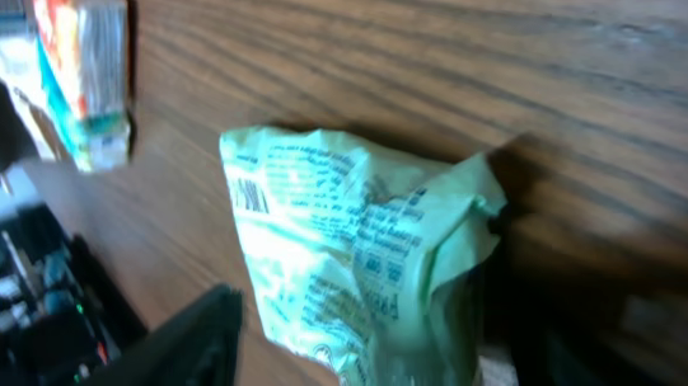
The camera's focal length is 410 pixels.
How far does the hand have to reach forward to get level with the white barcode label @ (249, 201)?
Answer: 0.035 metres
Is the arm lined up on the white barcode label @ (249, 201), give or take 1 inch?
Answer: No
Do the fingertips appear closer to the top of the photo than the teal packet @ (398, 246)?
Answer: No
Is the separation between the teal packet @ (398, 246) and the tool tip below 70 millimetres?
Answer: Yes
